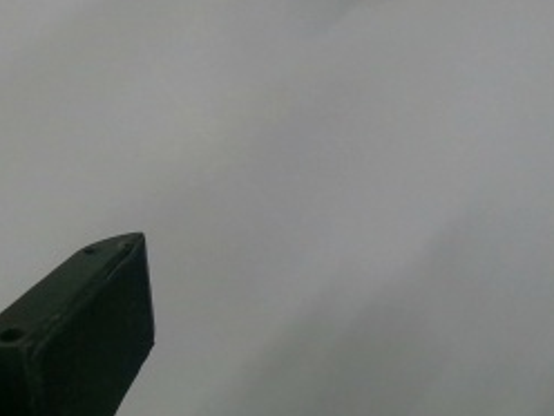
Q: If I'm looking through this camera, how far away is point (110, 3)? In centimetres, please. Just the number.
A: 23.4
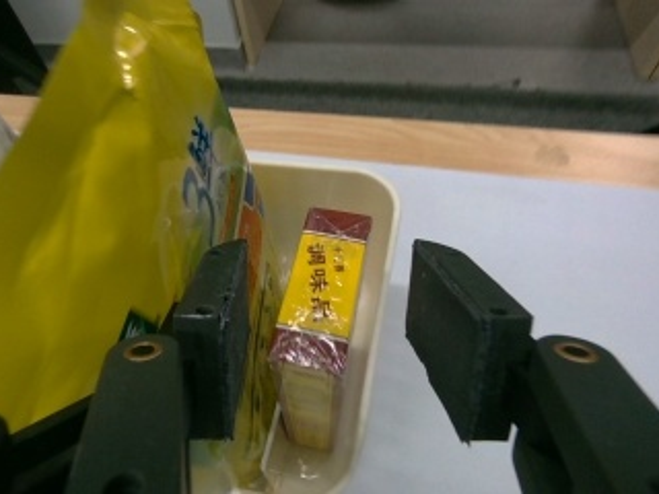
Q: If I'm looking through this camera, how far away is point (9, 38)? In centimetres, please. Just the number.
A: 123.0
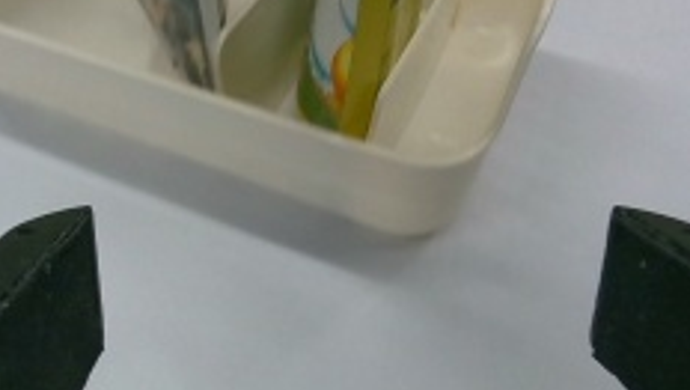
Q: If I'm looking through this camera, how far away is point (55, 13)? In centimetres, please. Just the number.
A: 29.4
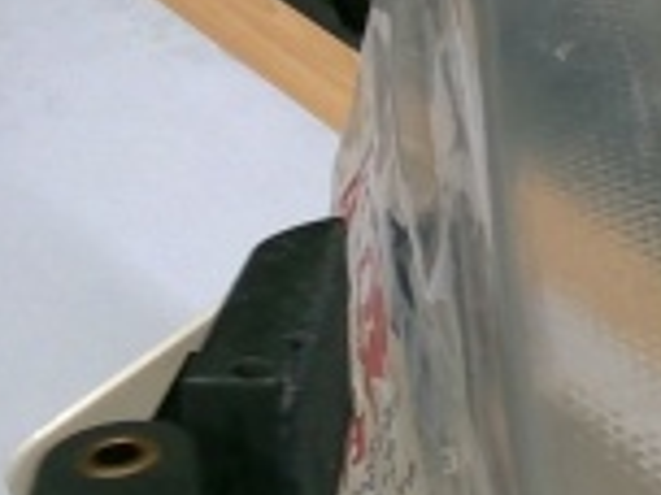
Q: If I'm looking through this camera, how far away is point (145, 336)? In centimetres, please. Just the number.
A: 38.5
